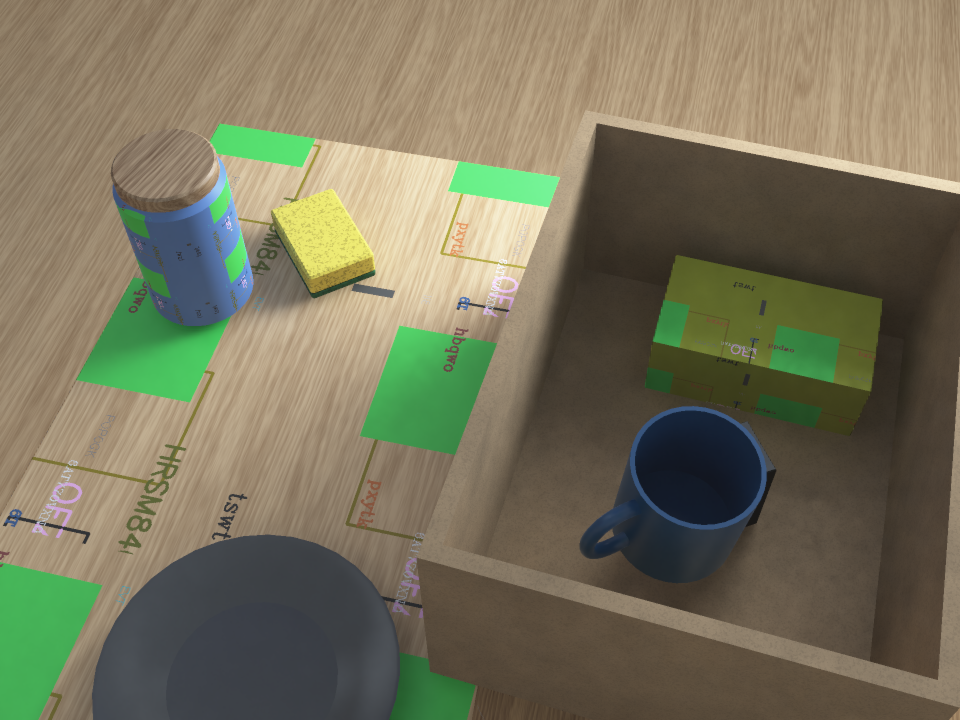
The direct distance between the sponge seen at [323, 243] and the mug seen at [688, 486] works out to 40 cm.
In the real scene, the jar seen at [182, 226] and the box seen at [765, 345] are separated by 46 cm, point to point.
Taking depth into account, the surface at [527, 549] and the surface at [708, 136] are 34 cm apart.
Straight-line distance, the surface at [221, 113] to the surface at [857, 393]: 196 cm.
The mug seen at [688, 486] sits 77 cm from the camera.
The vector from the surface at [34, 513] to the surface at [253, 106] has a length of 181 cm.
